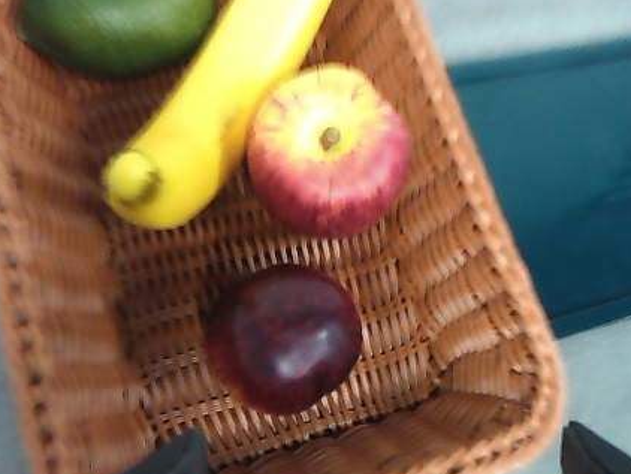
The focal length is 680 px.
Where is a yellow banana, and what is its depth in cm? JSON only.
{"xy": [232, 66], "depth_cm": 29.2}
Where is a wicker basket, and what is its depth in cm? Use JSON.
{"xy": [495, 298], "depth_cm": 28.8}
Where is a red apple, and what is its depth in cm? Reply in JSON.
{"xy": [328, 150], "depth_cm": 27.2}
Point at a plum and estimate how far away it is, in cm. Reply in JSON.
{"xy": [281, 338], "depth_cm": 24.8}
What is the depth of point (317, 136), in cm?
27.2
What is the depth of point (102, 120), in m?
0.323
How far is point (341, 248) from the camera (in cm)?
32.9
